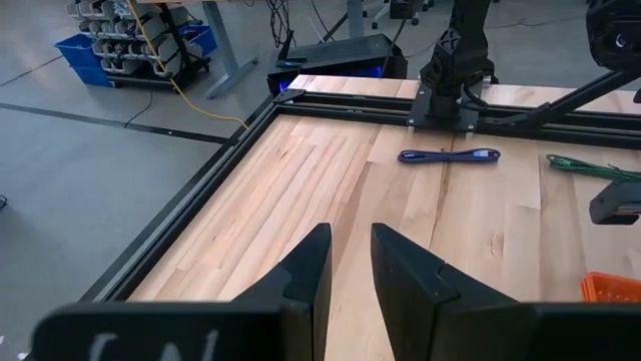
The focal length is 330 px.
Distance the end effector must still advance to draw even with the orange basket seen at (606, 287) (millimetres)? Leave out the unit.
174
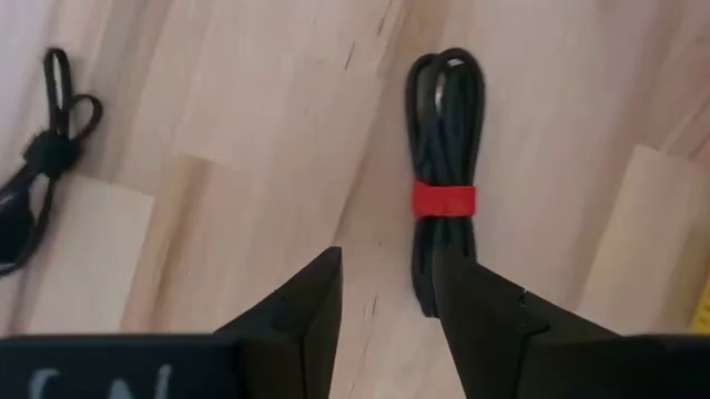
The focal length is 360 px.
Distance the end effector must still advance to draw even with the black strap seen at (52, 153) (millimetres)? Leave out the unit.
67
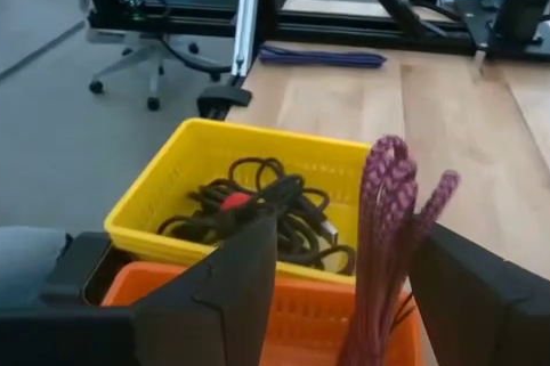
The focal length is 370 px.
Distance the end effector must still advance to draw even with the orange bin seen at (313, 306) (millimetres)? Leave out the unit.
60
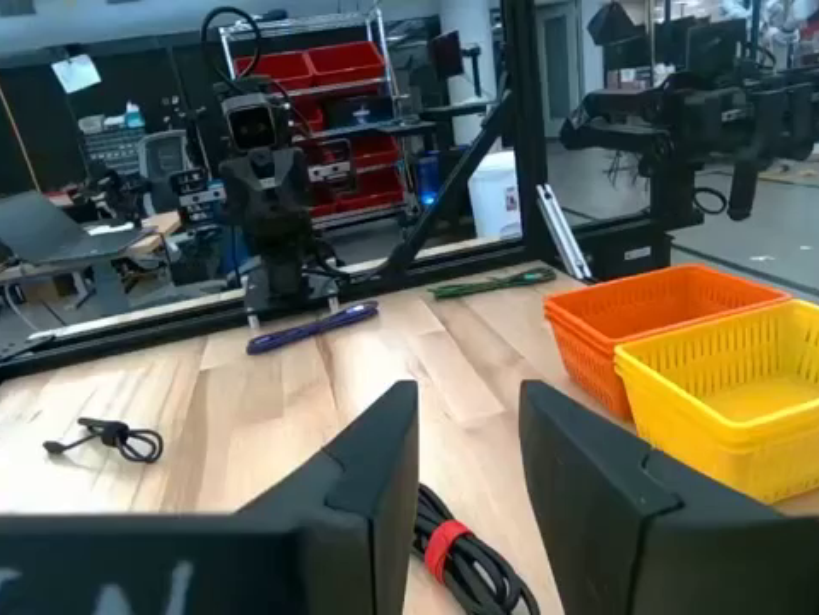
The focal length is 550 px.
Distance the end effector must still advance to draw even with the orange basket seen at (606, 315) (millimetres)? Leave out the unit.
374
